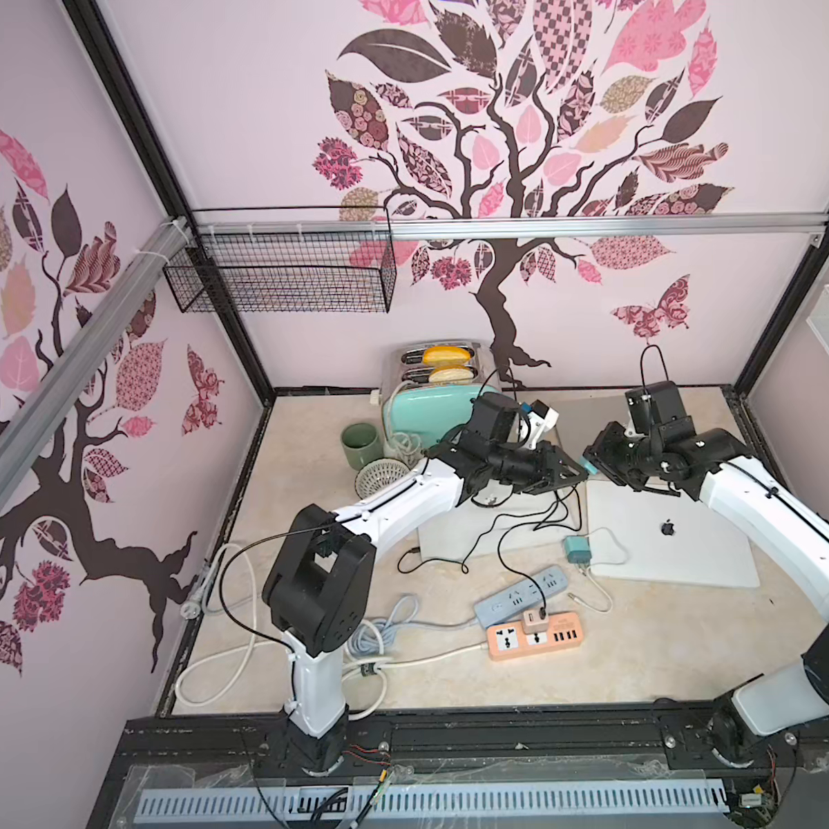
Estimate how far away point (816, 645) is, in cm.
46.6
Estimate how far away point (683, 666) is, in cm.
83.1
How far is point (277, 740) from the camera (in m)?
0.754
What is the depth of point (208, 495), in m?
0.987
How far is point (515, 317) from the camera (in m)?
1.134
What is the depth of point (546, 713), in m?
0.791
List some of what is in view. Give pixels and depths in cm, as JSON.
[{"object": "green ceramic cup", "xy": [361, 444], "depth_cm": 105.6}, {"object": "black wire basket", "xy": [339, 255], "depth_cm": 95.2}, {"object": "front orange bread slice", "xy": [443, 374], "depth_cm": 100.0}, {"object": "pink charger on orange strip", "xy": [532, 623], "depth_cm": 80.6}, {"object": "white usb cable", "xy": [586, 566], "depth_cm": 93.0}, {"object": "orange power strip", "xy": [564, 631], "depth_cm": 83.8}]
